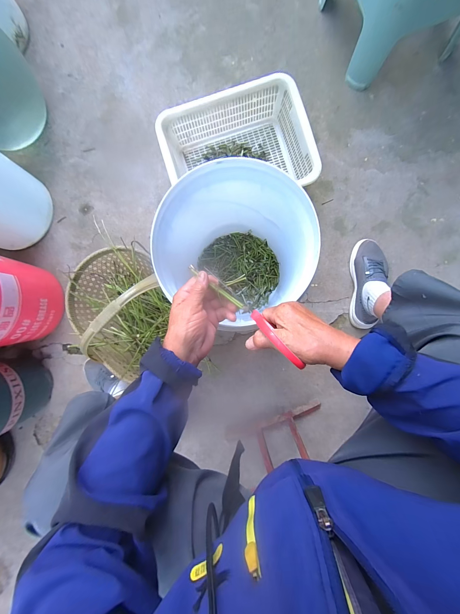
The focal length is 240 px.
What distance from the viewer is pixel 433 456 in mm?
349

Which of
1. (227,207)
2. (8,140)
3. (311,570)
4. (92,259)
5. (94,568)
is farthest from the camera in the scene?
(8,140)

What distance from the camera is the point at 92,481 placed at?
26.8cm

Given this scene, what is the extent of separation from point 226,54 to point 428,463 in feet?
4.018

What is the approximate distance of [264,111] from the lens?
2.570 feet

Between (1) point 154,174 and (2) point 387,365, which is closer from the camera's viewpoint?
(2) point 387,365

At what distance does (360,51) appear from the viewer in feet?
2.415

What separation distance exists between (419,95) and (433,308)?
0.832 metres

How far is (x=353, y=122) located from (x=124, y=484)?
3.621 feet

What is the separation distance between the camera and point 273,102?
0.750 meters

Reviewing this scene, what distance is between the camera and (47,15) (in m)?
0.863

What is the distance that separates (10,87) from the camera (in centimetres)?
71.7

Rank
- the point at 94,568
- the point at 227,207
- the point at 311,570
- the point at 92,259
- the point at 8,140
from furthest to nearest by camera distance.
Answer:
1. the point at 8,140
2. the point at 92,259
3. the point at 227,207
4. the point at 94,568
5. the point at 311,570

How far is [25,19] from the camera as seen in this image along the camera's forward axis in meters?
0.855

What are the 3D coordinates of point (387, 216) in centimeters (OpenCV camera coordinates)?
(49.6, -28.5, 76.8)

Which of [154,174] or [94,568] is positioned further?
[154,174]

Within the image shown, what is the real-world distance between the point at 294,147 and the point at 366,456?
81.8 centimetres

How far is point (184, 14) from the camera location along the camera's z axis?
85.0 centimetres

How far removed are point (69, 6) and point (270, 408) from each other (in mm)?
1560

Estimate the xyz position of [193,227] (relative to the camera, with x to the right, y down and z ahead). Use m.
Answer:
(-0.092, -0.198, 0.610)

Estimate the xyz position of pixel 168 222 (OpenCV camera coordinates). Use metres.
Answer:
(-0.123, -0.170, 0.492)

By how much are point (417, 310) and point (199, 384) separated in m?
0.615

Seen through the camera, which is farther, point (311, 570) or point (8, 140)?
point (8, 140)
